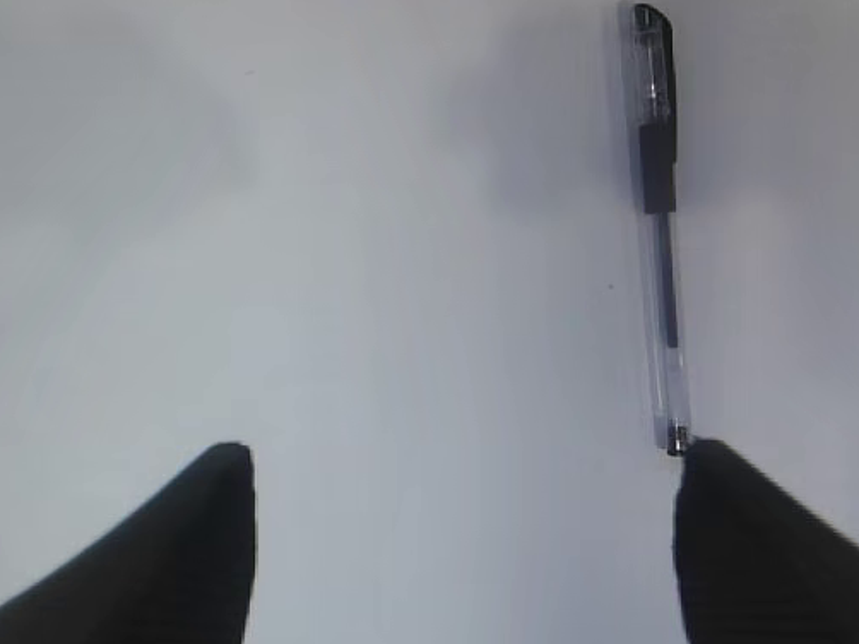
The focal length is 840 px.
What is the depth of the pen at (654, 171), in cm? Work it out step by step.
Physical size ≈ 15.1 cm
Endpoints: (644, 4), (672, 454)
Apparent size = √((672 − 644)² + (454 − 4)²) = 451 px
Distance from the camera = focal length × physical size / apparent size = 840 × 15.1 / 451 = 28.1 cm
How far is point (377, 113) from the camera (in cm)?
27.5
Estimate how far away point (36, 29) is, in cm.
26.2
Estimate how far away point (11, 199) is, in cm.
26.4
